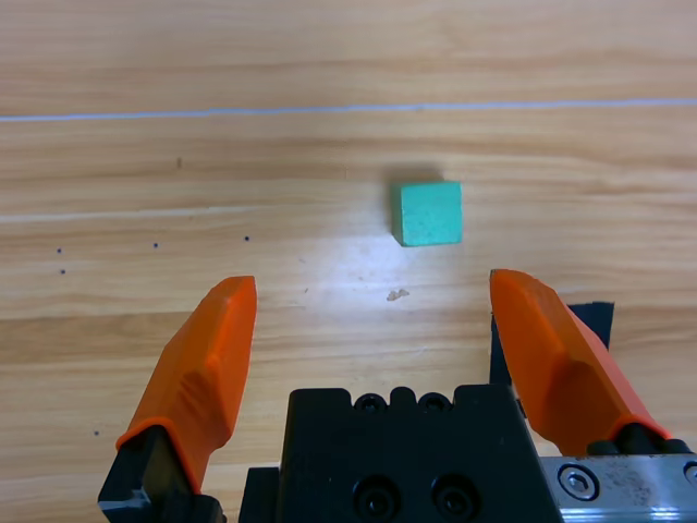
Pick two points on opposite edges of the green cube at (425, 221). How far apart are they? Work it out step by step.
Real size ≈ 4.1 cm
Opposite edges: (424, 182), (426, 246)
Apparent size = √((426 − 424)² + (246 − 182)²) = 64 px
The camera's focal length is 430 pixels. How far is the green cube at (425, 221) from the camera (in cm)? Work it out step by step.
Distance = focal length × real size / apparent size = 430 × 4.1 / 64 = 27.5 cm
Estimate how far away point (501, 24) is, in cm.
29.2
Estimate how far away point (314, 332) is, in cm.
33.8
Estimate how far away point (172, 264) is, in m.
0.318
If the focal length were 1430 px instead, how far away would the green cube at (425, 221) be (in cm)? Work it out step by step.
Distance = focal length × real size / apparent size = 1430 × 4.1 / 64 = 91.6 cm
